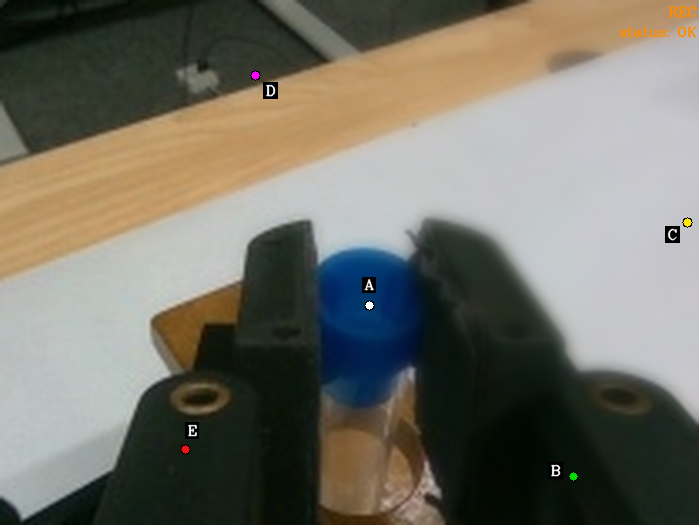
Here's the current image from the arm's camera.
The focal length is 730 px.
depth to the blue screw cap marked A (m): 0.089
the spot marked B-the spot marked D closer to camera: spot marked B
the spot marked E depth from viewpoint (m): 0.062
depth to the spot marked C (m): 0.314
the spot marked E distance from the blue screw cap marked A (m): 0.034
